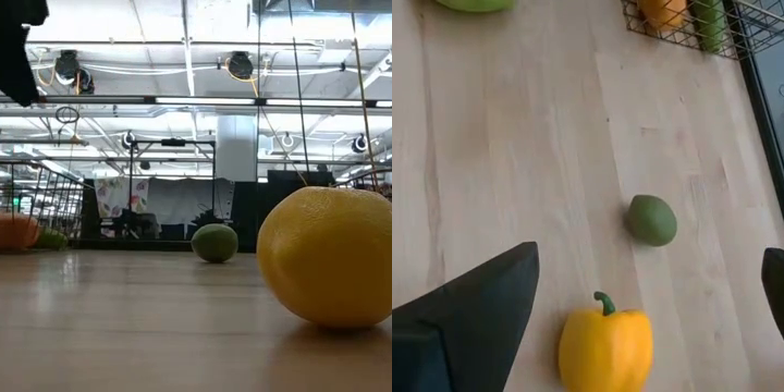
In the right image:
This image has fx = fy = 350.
[INFO] the avocado @ (652, 220)_width (mm): 58
[INFO] depth reading for the avocado @ (652, 220) (mm): 369
[INFO] the yellow pepper @ (605, 347) depth estimate (mm): 272
